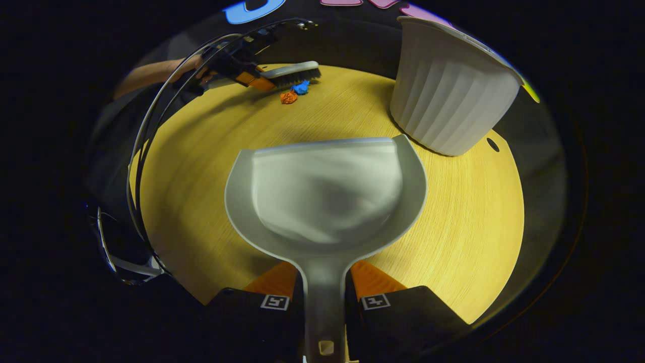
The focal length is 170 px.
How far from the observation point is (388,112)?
0.868ft

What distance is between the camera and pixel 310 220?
16.1 cm

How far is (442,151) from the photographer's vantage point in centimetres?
20.2

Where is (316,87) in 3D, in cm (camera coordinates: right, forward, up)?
(-1.7, 31.6, 26.2)

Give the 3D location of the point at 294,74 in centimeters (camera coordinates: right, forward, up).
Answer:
(-6.5, 27.3, 28.0)

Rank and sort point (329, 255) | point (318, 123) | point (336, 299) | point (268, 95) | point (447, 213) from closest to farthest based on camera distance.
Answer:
point (336, 299) < point (329, 255) < point (447, 213) < point (318, 123) < point (268, 95)

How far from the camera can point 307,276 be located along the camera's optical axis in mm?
96

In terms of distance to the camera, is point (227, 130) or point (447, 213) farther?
point (227, 130)

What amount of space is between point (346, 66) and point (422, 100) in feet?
1.332

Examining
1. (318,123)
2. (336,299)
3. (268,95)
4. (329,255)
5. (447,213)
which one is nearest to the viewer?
(336,299)

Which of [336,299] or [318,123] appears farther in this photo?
[318,123]

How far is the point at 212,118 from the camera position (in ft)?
0.946

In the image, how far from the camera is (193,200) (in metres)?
0.190

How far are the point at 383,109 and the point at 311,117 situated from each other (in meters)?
0.143

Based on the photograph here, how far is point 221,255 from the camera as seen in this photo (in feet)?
0.508

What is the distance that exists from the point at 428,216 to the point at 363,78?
0.428 meters

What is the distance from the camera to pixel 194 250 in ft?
0.509

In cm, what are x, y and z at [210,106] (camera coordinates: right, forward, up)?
(-32.8, 32.7, 26.3)

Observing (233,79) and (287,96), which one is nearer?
(233,79)

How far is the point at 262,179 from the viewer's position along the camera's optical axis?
7.20 inches

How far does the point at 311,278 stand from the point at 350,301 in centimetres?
3.5

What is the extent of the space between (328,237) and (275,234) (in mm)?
54

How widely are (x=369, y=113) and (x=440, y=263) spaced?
0.294m
